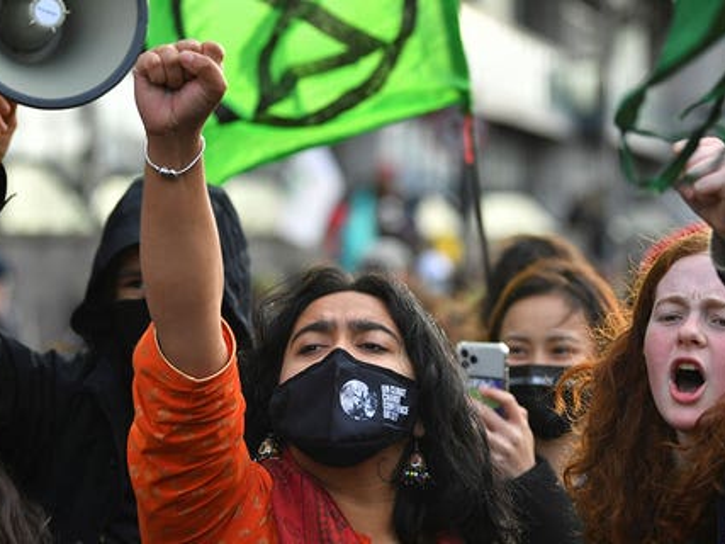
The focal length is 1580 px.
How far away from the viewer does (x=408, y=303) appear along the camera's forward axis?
309cm

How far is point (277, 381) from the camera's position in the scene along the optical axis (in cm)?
305

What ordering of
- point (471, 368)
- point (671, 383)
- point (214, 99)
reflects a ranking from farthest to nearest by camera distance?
point (471, 368) → point (671, 383) → point (214, 99)

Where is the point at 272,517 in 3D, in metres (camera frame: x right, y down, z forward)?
(-0.16, 0.43, 2.75)

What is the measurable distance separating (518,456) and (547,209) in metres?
31.2

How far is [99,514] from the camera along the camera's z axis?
3484 mm

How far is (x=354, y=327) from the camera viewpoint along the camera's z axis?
297 centimetres

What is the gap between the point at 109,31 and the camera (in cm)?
281

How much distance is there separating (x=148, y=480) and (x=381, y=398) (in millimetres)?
484

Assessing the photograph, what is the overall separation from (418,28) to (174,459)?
2.17 meters

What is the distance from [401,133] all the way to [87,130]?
415 inches

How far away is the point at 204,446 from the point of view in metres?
2.55

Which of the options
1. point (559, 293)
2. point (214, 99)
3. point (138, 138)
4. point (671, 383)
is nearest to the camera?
point (214, 99)

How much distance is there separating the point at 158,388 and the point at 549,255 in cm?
260

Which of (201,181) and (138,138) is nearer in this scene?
(201,181)

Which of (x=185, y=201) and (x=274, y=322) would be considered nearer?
(x=185, y=201)

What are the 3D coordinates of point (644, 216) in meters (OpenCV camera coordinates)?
(6.40, -1.25, 36.15)

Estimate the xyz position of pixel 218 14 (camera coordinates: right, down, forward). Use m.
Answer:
(-0.38, -0.68, 4.20)

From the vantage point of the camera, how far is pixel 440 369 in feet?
9.87

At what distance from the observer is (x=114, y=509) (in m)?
3.49

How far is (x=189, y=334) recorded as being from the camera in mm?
2510

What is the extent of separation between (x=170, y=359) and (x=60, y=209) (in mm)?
13208

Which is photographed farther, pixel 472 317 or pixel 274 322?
pixel 472 317
